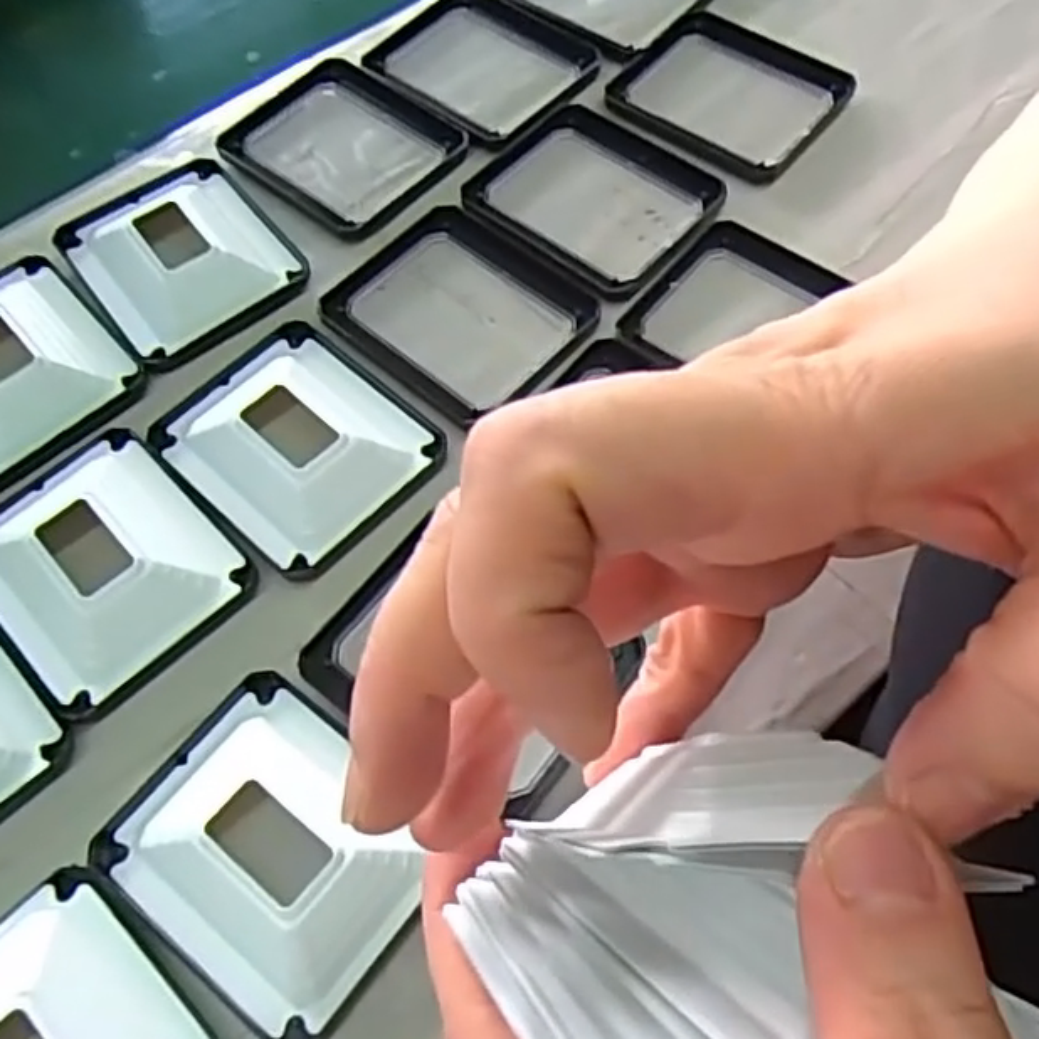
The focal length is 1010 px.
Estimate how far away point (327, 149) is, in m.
0.386
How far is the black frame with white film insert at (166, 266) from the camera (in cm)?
36.6
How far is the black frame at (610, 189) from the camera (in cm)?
37.6
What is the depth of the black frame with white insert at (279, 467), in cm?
32.5
